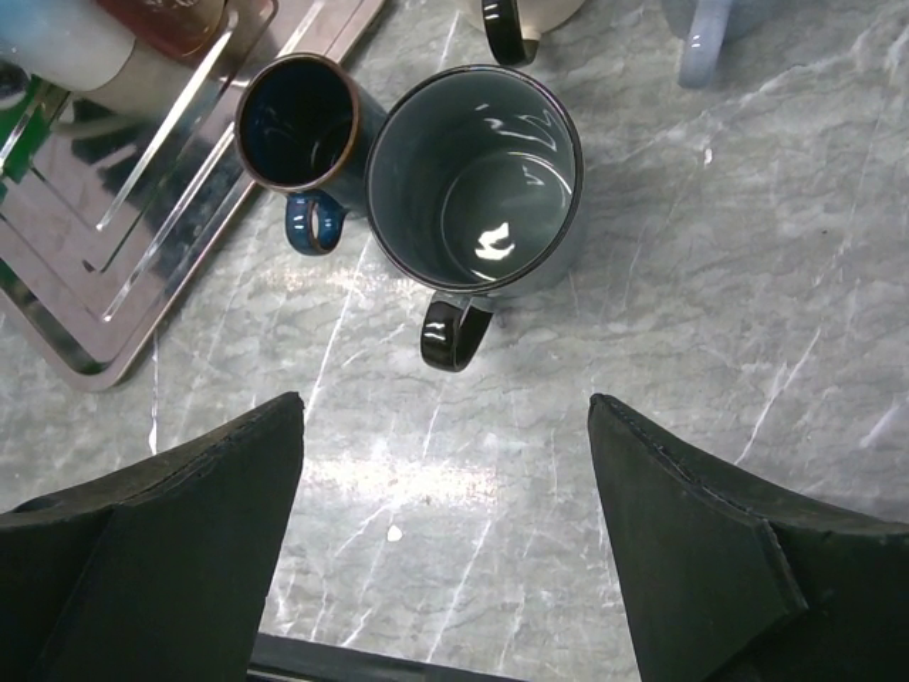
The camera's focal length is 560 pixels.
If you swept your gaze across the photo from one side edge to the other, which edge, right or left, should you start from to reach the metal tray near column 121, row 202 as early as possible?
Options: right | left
left
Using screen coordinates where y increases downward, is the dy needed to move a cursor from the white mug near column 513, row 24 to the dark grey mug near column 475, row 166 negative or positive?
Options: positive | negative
positive
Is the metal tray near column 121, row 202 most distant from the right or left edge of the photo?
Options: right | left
right
